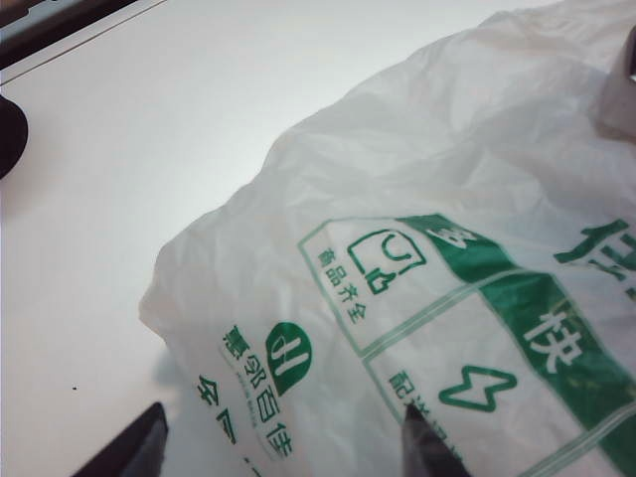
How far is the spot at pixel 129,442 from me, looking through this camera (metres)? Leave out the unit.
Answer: 0.081
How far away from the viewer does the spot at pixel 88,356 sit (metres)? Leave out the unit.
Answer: 0.293
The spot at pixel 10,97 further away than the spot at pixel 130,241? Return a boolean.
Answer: true
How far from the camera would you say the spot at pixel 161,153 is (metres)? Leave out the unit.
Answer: 0.337
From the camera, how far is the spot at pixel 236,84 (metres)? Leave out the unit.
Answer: 0.350
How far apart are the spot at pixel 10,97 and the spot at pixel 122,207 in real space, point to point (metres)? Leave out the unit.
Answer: 0.150
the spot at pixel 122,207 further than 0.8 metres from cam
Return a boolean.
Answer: false
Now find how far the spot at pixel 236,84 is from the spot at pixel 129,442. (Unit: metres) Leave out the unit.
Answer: 0.313
